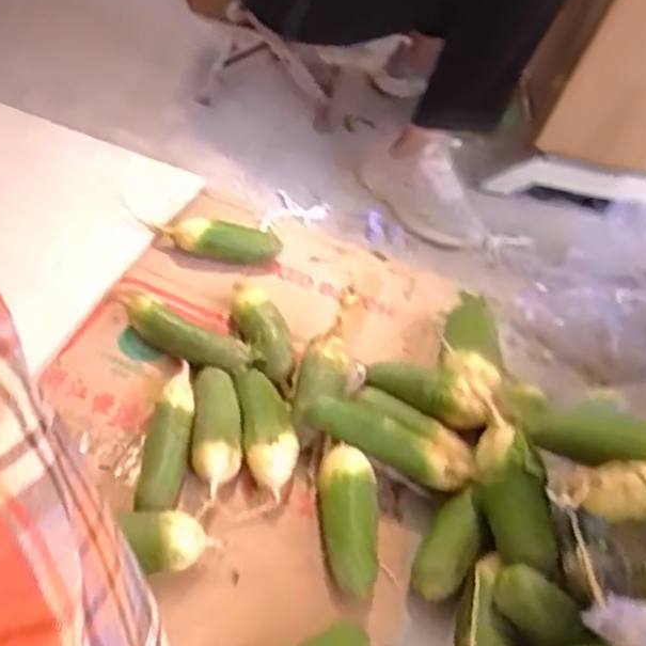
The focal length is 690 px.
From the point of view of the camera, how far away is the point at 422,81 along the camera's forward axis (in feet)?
5.165

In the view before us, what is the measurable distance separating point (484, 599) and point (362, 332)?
439 millimetres

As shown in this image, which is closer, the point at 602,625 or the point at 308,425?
the point at 602,625

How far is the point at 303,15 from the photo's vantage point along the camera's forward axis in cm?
121.4

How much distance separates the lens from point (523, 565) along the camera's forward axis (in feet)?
2.357

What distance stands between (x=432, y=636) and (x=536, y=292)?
0.645m

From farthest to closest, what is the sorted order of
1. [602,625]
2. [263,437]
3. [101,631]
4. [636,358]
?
1. [636,358]
2. [263,437]
3. [602,625]
4. [101,631]

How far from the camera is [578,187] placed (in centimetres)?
139.7

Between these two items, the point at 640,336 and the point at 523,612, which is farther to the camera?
the point at 640,336

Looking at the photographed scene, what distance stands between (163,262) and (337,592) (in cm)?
53.6

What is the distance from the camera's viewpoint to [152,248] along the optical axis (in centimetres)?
103.2

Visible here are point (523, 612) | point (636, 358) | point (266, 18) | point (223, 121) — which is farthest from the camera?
point (223, 121)

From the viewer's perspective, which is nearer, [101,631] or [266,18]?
[101,631]

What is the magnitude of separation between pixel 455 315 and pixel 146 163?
557mm

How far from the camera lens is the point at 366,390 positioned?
2.913ft

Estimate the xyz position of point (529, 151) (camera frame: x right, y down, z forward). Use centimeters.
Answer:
(34.0, -30.2, 136.7)

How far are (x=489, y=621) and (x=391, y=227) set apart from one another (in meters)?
0.666

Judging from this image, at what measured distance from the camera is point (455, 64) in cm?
147.8

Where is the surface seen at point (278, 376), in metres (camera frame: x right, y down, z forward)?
(-0.067, 0.071, 0.900)

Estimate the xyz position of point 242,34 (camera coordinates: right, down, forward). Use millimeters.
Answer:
(-198, -651, 1585)

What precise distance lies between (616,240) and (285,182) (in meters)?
0.551

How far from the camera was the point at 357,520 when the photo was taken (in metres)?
0.737

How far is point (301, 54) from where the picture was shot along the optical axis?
1.418 meters
